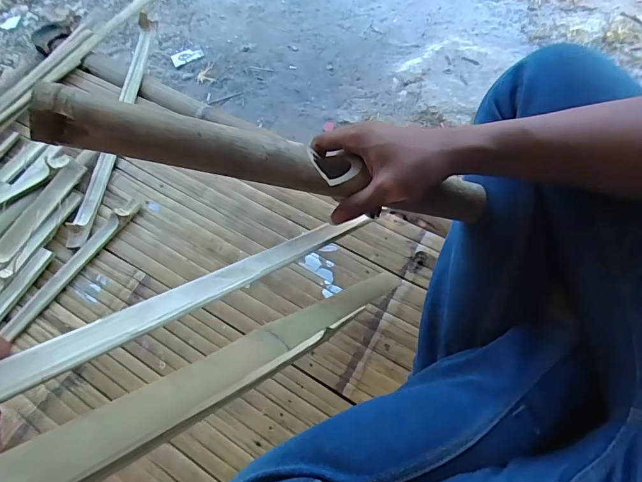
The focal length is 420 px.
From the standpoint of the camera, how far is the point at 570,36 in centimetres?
156.8

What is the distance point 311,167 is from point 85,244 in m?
0.448

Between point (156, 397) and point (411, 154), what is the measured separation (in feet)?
0.871

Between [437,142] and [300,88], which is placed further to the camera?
[300,88]

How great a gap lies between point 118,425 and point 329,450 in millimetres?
179

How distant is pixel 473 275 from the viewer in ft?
1.414

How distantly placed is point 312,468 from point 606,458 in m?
0.245

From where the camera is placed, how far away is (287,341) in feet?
1.027

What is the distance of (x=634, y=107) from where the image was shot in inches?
13.72

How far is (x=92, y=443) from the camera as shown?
0.196m

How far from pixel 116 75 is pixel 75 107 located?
584 millimetres

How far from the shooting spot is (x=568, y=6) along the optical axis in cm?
164.6

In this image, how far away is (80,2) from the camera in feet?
6.062

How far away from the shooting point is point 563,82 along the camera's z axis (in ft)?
1.351

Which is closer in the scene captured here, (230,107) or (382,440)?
(382,440)

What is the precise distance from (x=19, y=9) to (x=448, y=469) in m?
2.398

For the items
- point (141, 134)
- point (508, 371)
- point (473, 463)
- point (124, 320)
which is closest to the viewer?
point (124, 320)

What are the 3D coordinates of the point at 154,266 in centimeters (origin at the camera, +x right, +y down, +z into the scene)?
(-24.9, 3.8, 62.4)

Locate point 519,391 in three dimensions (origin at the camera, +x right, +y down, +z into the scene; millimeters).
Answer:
(182, 138, 384)

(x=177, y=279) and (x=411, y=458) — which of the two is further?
(x=177, y=279)

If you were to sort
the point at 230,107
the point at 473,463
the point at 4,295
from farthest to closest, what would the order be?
the point at 230,107, the point at 4,295, the point at 473,463

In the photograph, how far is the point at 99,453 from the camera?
0.195 metres

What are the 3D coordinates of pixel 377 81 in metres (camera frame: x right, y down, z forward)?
(0.208, -0.590, 1.544)
